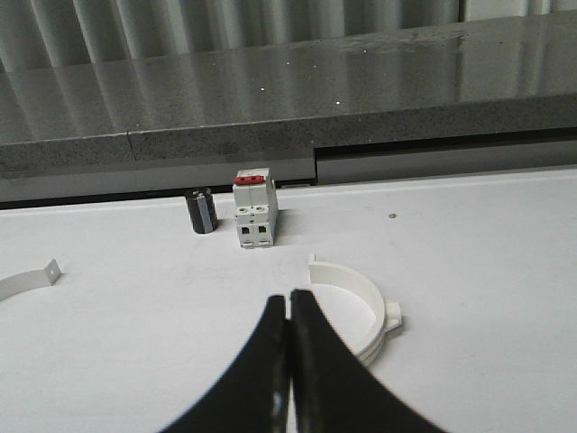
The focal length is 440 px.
Q: Tell me the along-axis distance from the gripper's tips to the dark cylinder. Use inches. Tell me briefly.
A: About 14.2 in along the axis.
Q: Do you need to move left to be aligned with the dark cylinder? (yes/no)
A: Yes.
